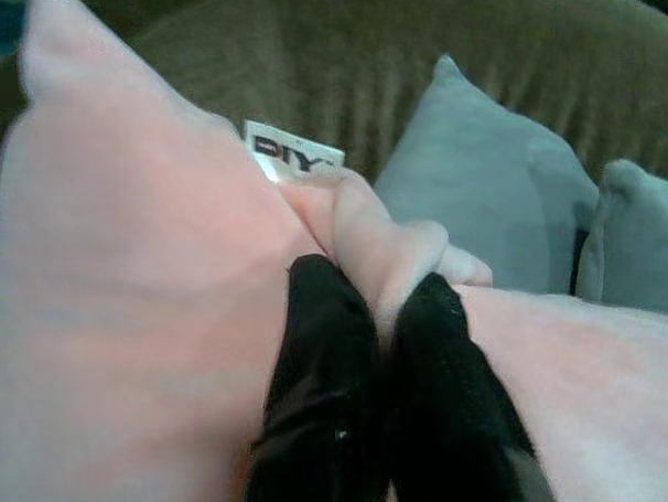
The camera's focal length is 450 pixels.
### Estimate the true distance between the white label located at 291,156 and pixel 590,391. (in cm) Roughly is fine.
35 centimeters.

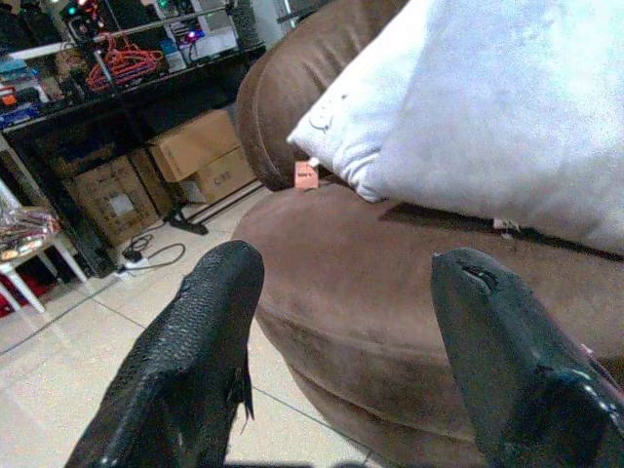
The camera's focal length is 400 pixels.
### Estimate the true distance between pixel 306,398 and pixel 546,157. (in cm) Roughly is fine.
68 centimeters.

